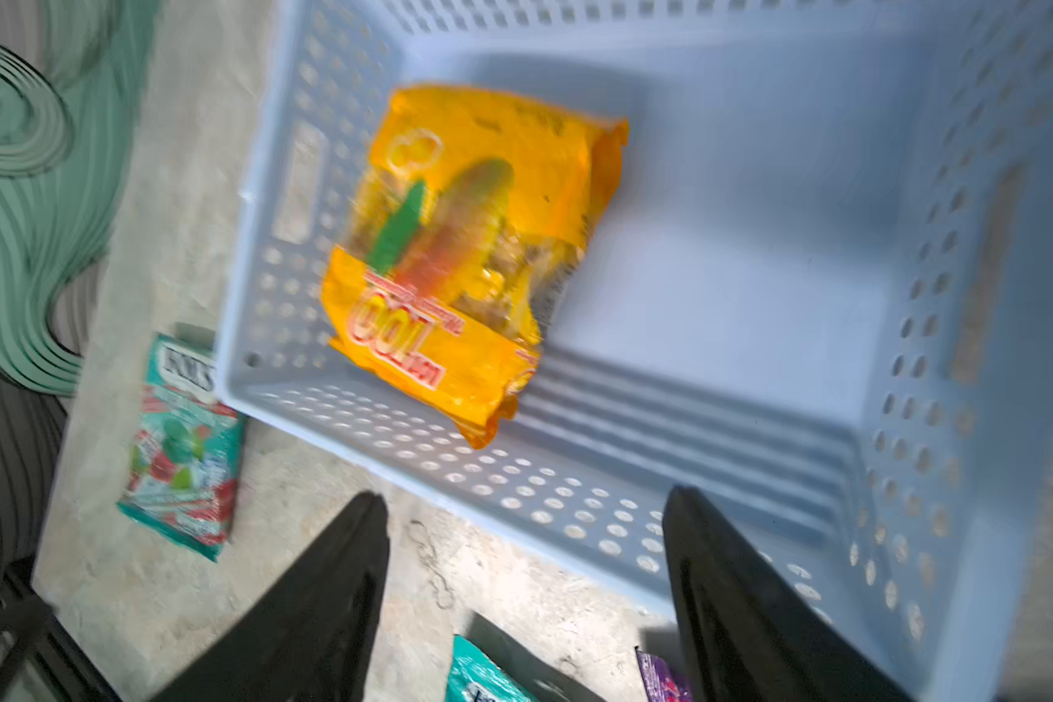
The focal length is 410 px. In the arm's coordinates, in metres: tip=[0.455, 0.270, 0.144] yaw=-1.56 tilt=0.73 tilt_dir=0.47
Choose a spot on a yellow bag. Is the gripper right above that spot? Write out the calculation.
Yellow bag: at (491, 180)
Where the gripper would land: (611, 487)
Offset right in the image: about -0.044 m
Offset up in the image: about 0.135 m
Image right, in the arm's axes = (cos(yaw), sin(yaw)) = (cos(-1.56), sin(-1.56)) = (0.011, -1.000)
Image up, in the arm's axes = (-sin(yaw), cos(yaw)) = (1.000, 0.011)
Move = offset right * image right + offset up * image up = -0.044 * (0.011, -1.000) + 0.135 * (1.000, 0.011) = (0.135, 0.045) m
Goal = tip + move = (0.455, 0.270) + (0.135, 0.045) = (0.590, 0.315) m
Length of the move = sqrt(0.135^2 + 0.045^2) = 0.142 m
Lined up (within 0.02 m)? 0.142 >= 0.02, so no
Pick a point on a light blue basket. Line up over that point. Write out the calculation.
Light blue basket: at (811, 345)
Where the gripper would land: (611, 487)
Offset right in the image: about 0.094 m
Offset up in the image: about 0.064 m
Image right, in the arm's axes = (cos(yaw), sin(yaw)) = (cos(-1.56), sin(-1.56)) = (0.011, -1.000)
Image up, in the arm's axes = (-sin(yaw), cos(yaw)) = (1.000, 0.011)
Move = offset right * image right + offset up * image up = 0.094 * (0.011, -1.000) + 0.064 * (1.000, 0.011) = (0.065, -0.093) m
Goal = tip + move = (0.455, 0.270) + (0.065, -0.093) = (0.520, 0.177) m
Length of the move = sqrt(0.065^2 + (-0.093)^2) = 0.113 m
Lined up already (within 0.02 m)? 0.113 >= 0.02, so no
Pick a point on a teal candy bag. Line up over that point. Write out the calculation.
Teal candy bag: at (182, 479)
Where the gripper would land: (611, 487)
Offset right in the image: about -0.353 m
Offset up in the image: about -0.020 m
Image right, in the arm's axes = (cos(yaw), sin(yaw)) = (cos(-1.56), sin(-1.56)) = (0.011, -1.000)
Image up, in the arm's axes = (-sin(yaw), cos(yaw)) = (1.000, 0.011)
Move = offset right * image right + offset up * image up = -0.353 * (0.011, -1.000) + (-0.020) * (1.000, 0.011) = (-0.024, 0.353) m
Goal = tip + move = (0.455, 0.270) + (-0.024, 0.353) = (0.431, 0.623) m
Length of the move = sqrt((-0.024)^2 + 0.353^2) = 0.354 m
Lined up already (within 0.02 m)? 0.354 >= 0.02, so no
